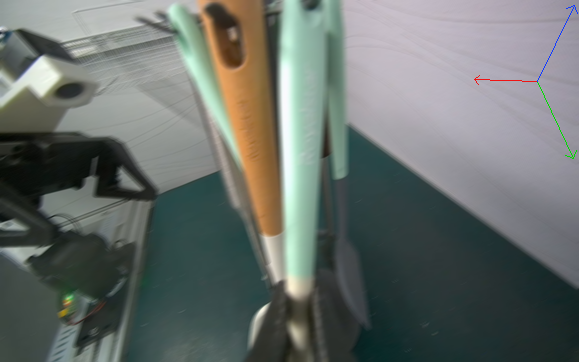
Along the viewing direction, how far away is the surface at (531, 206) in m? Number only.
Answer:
0.363
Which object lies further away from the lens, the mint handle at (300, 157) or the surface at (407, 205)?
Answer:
surface at (407, 205)
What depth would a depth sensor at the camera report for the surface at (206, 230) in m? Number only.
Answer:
0.531
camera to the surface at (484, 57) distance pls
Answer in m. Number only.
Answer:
0.348
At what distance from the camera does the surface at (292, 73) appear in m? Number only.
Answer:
0.065
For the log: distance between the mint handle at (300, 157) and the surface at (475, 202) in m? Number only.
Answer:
0.553
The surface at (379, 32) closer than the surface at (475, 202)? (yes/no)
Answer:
no
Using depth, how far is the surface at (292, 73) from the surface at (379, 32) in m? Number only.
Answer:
0.609
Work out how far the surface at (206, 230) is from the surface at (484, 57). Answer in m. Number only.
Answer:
0.671
